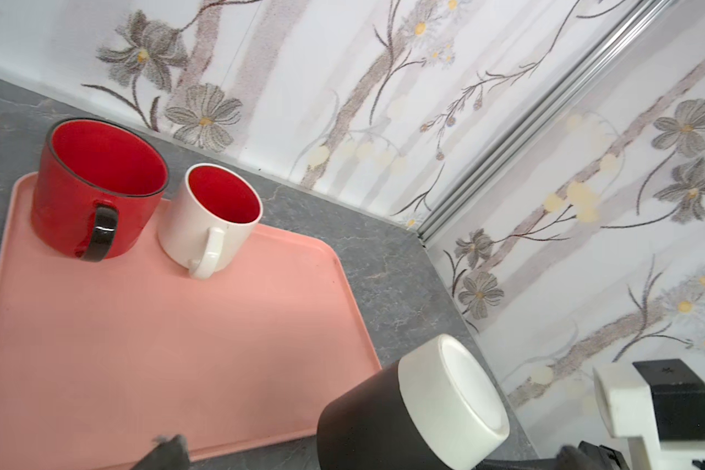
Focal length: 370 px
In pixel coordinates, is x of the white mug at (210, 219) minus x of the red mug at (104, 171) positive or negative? Positive.
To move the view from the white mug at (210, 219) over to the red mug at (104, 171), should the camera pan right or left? Left.
